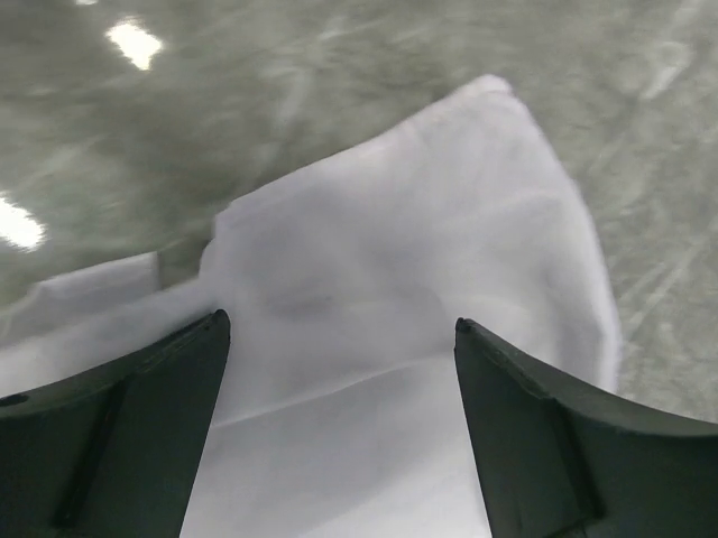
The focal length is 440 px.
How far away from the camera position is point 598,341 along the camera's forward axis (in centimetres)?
23.9

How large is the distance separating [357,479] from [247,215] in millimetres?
140

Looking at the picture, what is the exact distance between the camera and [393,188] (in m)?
0.165

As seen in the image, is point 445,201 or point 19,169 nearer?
point 19,169

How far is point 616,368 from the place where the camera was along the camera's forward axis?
0.258 metres

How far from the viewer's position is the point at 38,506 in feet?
0.215

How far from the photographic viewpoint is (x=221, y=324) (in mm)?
142

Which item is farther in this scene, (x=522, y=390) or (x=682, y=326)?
(x=682, y=326)

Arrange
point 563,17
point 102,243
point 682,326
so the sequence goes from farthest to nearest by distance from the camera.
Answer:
point 682,326
point 563,17
point 102,243

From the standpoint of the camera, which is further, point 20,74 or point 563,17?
point 563,17

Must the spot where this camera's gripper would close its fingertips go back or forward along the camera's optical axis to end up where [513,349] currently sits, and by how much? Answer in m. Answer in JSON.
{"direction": "back", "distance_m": 0.037}

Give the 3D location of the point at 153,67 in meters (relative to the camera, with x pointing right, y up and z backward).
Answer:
(-0.059, 0.059, -0.125)

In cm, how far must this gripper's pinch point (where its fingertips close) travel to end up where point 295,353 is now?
3.5

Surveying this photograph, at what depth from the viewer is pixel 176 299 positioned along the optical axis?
15.0cm

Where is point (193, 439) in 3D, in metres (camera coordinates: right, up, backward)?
(-0.045, -0.046, -0.119)

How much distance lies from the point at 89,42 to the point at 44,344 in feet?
0.305

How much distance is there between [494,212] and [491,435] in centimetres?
10.4

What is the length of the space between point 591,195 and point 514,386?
5.81 inches

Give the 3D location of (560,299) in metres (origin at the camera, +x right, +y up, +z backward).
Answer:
(0.101, -0.014, -0.217)

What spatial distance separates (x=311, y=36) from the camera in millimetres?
137

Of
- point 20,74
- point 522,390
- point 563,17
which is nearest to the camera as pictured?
point 522,390

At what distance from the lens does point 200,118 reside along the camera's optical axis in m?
0.134

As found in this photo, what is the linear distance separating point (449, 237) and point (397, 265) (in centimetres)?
2.5

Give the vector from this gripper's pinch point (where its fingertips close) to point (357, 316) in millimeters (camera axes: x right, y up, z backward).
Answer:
(6, -1, -30)

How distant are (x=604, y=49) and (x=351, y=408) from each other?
7.28 inches

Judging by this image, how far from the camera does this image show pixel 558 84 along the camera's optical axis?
6.93 inches

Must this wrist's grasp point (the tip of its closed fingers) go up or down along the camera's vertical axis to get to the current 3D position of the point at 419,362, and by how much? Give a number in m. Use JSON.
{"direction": "down", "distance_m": 0.024}
